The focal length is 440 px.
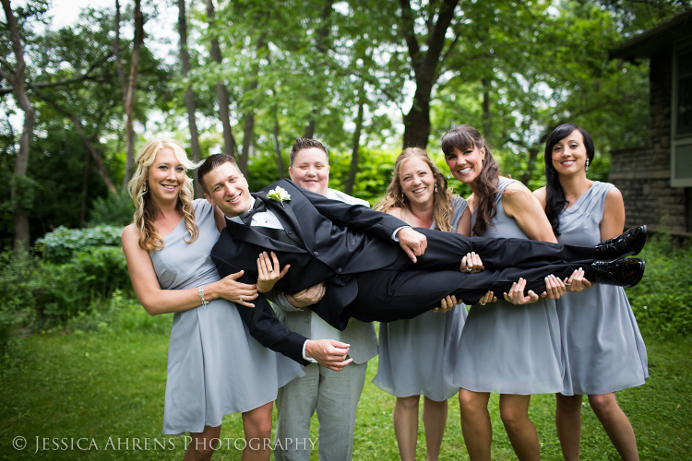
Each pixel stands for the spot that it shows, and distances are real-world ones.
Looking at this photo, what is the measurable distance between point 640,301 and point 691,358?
119cm

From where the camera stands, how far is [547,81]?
1078cm

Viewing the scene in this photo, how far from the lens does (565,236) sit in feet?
9.30

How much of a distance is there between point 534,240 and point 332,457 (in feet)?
6.01

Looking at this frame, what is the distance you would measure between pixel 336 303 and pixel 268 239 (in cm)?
53

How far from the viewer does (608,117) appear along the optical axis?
43.3 ft

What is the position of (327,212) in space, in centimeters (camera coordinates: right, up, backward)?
(-12, 11, -272)

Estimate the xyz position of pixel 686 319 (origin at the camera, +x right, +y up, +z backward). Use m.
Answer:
(4.40, -1.15, -5.66)

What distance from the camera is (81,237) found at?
907 cm

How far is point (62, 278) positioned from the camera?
25.1 ft

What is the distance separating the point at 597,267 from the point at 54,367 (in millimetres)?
6248

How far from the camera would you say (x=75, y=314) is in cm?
759

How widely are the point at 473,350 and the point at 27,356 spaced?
236 inches

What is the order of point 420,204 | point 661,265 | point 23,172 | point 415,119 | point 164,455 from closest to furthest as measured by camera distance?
point 420,204
point 164,455
point 661,265
point 415,119
point 23,172

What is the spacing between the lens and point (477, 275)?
2553 millimetres

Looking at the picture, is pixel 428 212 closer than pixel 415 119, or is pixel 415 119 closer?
pixel 428 212

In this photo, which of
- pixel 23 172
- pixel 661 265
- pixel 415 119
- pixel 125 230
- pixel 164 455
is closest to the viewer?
pixel 125 230

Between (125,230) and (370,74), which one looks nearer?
(125,230)

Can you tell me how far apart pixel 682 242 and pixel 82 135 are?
59.9ft

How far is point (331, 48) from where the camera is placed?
34.1ft

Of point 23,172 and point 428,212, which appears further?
point 23,172

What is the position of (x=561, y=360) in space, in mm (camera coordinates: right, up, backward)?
(1318, -799, -2684)

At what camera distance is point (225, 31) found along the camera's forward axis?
9617 mm
